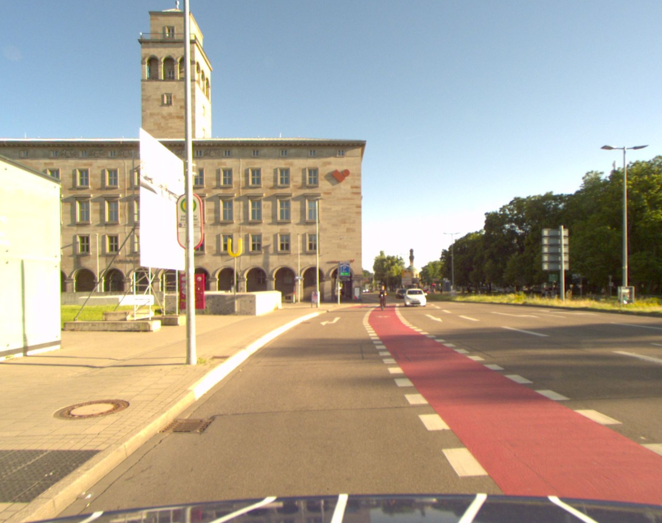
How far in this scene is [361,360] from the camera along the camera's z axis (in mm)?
8699

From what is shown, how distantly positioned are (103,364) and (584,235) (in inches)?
2153

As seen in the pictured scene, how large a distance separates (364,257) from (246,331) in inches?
1488

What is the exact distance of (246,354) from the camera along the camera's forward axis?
9726 mm

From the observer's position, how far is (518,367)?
24.7 feet

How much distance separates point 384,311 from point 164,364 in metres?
17.0

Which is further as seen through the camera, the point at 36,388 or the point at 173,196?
the point at 173,196

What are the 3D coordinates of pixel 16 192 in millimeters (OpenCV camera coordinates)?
(-6772, -1460, 9219)

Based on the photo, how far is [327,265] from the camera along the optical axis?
51.7 meters

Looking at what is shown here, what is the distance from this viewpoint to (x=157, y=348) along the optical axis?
36.6 feet

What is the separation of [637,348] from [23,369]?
13.3 m

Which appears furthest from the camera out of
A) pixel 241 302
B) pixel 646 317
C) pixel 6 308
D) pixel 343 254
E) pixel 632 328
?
pixel 343 254

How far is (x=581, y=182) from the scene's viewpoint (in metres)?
78.8

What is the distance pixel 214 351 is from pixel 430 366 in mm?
5389

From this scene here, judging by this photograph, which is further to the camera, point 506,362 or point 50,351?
point 50,351

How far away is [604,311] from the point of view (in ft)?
61.2

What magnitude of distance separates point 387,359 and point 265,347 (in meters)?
4.46

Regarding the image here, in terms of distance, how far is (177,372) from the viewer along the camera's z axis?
758 centimetres

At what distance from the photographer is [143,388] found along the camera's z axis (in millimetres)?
6535

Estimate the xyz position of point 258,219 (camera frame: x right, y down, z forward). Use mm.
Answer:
(-9004, -5170, 52417)

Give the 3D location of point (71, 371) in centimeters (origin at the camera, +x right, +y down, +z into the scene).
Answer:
(-512, 218, 816)

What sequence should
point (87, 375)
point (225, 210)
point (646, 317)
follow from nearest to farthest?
point (87, 375)
point (646, 317)
point (225, 210)

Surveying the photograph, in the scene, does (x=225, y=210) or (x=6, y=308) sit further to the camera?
(x=225, y=210)
